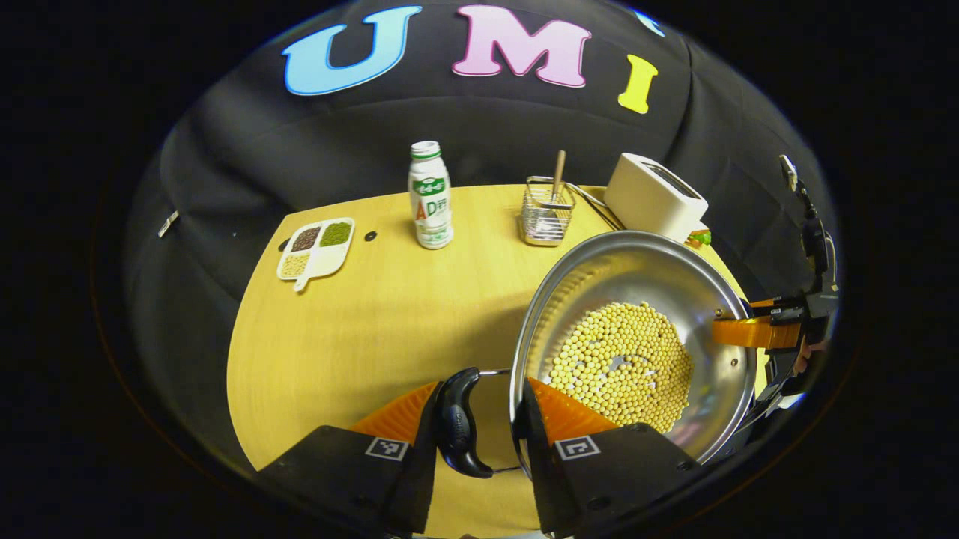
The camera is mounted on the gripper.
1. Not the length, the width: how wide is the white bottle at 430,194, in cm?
5.9cm
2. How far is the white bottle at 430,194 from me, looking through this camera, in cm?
31.5cm
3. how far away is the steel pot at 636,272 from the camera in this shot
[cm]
20.6cm
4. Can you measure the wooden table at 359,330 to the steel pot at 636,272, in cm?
35.1cm
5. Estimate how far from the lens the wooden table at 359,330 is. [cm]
29.8cm
